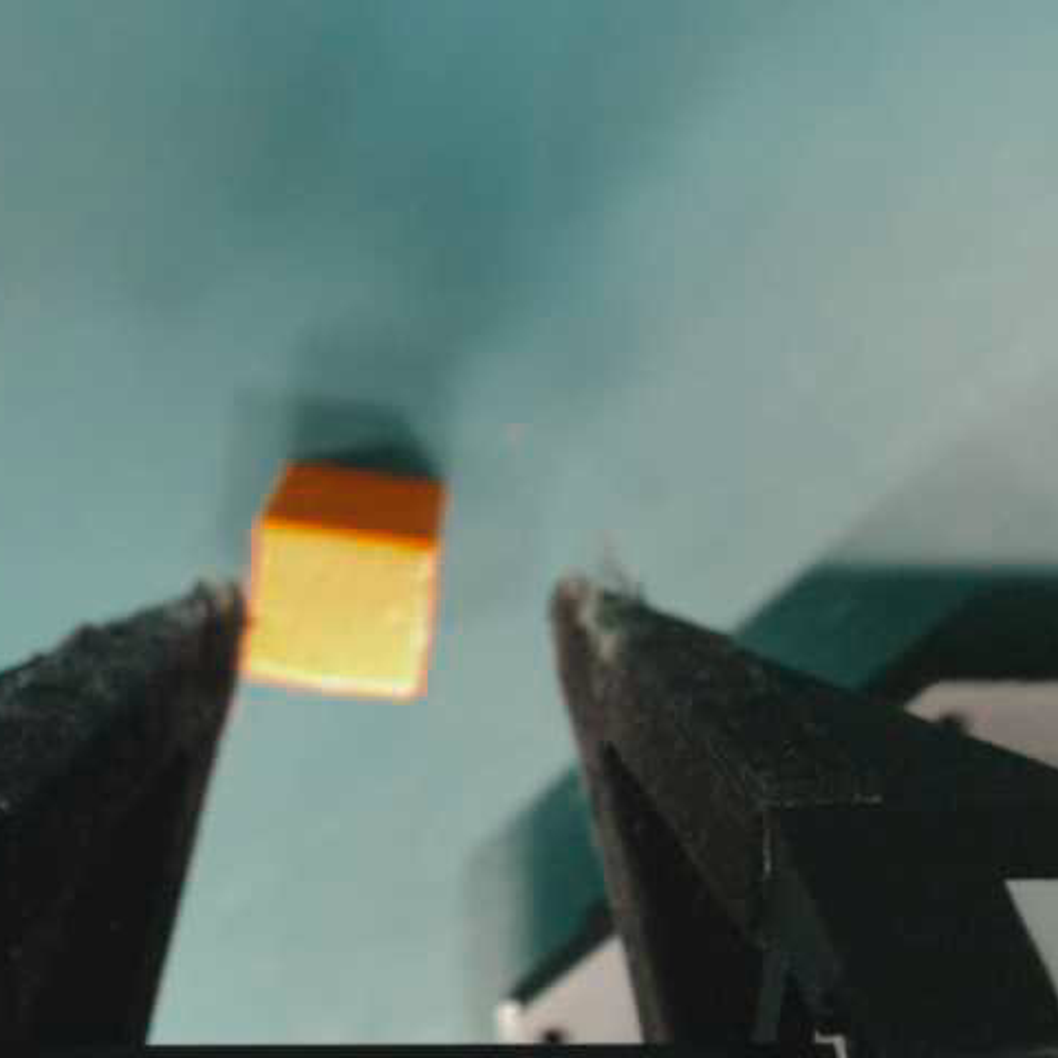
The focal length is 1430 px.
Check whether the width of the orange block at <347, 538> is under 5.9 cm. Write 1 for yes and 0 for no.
1
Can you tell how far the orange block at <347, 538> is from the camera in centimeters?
19.7 cm
